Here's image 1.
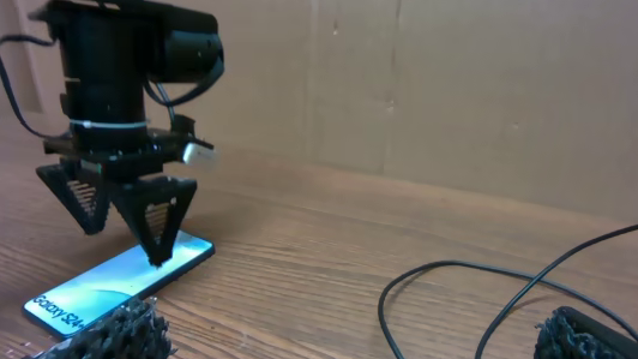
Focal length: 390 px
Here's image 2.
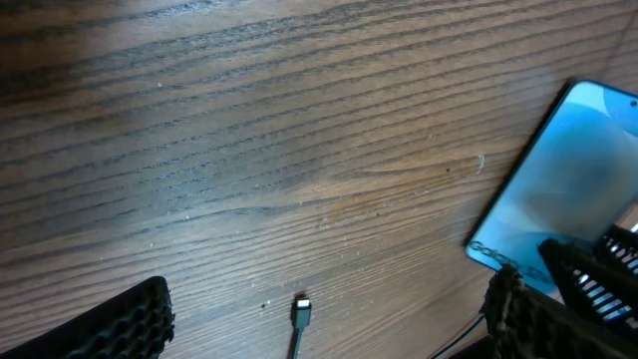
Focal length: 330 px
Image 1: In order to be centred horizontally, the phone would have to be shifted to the right.
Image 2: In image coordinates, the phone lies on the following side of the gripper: right.
